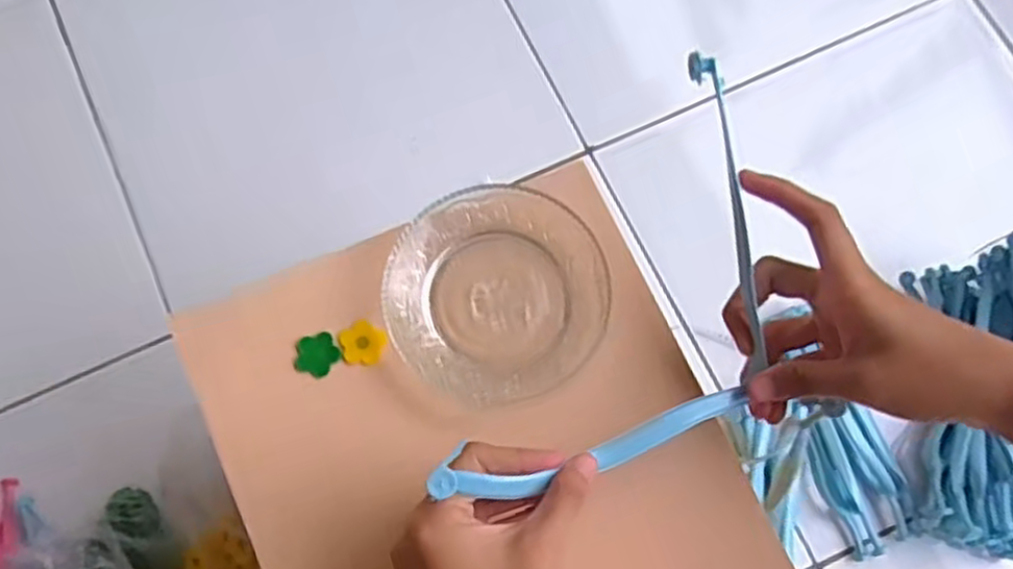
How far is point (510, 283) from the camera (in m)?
0.405
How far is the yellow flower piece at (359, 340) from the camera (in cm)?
41.9
